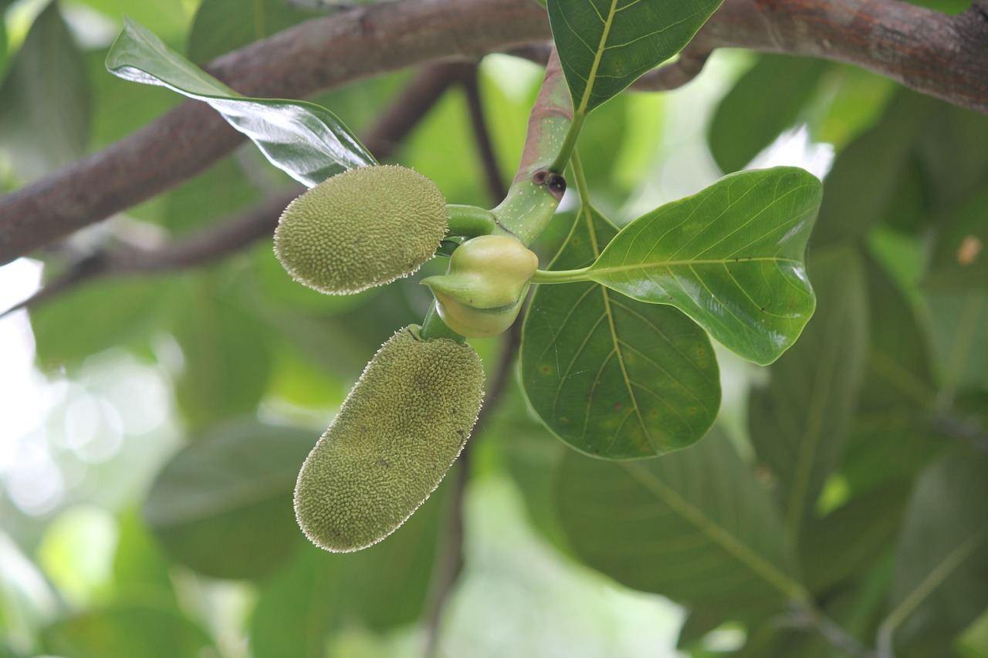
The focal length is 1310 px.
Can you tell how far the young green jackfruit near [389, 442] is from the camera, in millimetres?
298 millimetres
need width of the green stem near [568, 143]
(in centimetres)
0.3 centimetres
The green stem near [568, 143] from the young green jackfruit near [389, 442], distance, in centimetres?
8.2 centimetres
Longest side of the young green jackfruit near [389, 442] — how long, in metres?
0.056 metres
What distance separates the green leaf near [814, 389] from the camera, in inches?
18.4 inches
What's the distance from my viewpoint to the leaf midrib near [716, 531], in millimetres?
456 millimetres
